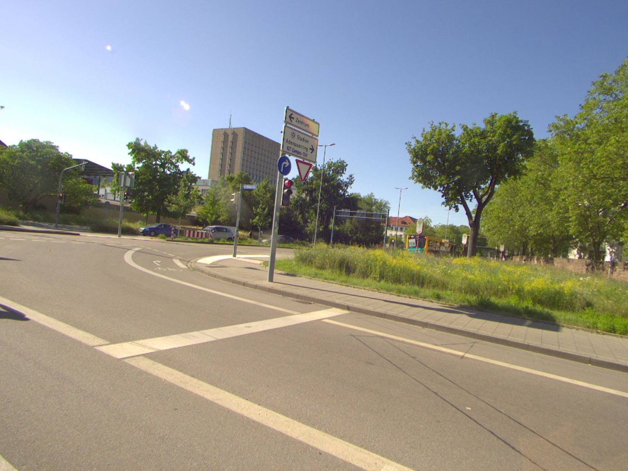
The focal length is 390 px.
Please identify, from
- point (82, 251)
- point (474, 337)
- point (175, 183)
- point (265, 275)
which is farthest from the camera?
point (175, 183)

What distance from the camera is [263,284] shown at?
11653mm

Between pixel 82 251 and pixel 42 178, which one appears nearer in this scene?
pixel 82 251

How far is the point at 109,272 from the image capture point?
1079 centimetres

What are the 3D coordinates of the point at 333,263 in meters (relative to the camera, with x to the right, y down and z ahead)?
(0.75, 1.08, 15.29)

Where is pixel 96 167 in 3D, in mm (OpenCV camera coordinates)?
(-40741, -12197, 72842)

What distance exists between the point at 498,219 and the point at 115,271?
50.1 m

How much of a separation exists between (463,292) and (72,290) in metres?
10.9

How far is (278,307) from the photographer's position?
28.7 feet

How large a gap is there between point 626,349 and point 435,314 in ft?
12.6

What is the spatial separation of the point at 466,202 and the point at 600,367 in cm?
2104

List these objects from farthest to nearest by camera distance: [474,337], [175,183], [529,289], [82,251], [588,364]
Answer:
1. [175,183]
2. [82,251]
3. [529,289]
4. [474,337]
5. [588,364]

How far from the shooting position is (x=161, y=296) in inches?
332

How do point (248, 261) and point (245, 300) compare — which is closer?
point (245, 300)

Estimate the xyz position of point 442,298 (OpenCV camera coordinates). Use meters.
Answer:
(3.88, 1.82, 11.68)

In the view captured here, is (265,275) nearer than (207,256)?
Yes

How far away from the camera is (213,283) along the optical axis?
11329 mm

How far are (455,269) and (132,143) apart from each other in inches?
1914

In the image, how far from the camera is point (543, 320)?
396 inches

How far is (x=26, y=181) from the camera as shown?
125 feet

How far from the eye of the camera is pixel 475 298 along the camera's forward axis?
11.7m

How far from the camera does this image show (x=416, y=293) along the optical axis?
12.0 metres

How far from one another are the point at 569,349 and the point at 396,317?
3419 mm
